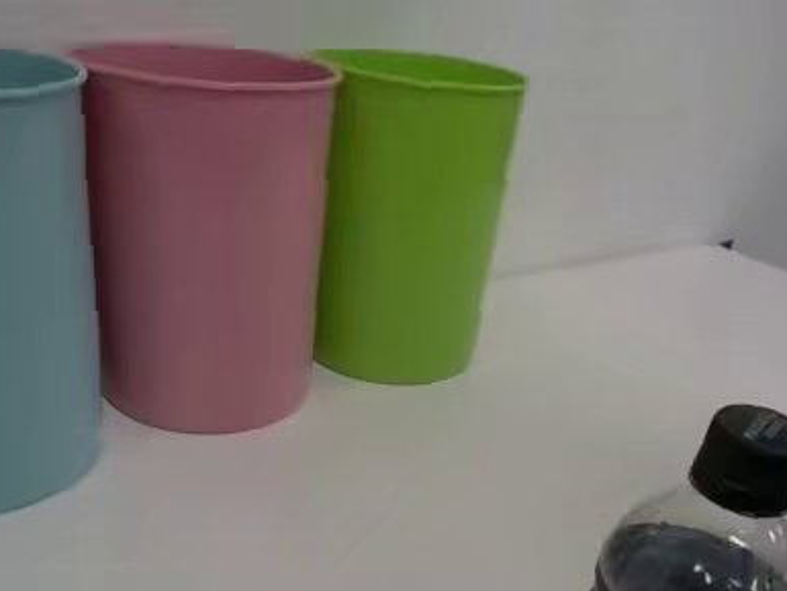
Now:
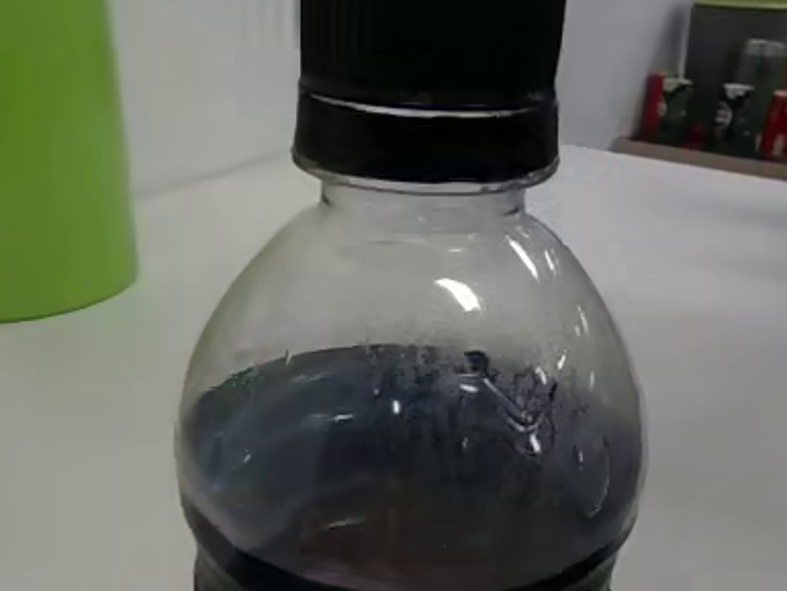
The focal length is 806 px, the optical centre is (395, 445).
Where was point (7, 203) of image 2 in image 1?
[415, 309]
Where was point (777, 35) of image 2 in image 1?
out of view
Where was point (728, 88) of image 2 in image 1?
out of view
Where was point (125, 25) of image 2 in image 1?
hidden
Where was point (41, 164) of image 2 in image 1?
[444, 287]
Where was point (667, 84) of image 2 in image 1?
out of view
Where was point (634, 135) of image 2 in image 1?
out of view
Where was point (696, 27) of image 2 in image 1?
out of view
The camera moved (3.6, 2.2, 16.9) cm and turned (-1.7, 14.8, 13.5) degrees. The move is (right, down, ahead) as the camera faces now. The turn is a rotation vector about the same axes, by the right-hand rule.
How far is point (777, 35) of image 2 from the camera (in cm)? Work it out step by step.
Same point in image 1: out of view, so can't triangulate
Depth ≈ 140.7 cm
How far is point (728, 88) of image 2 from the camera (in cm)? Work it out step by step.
Same point in image 1: out of view, so can't triangulate
Depth ≈ 141.3 cm
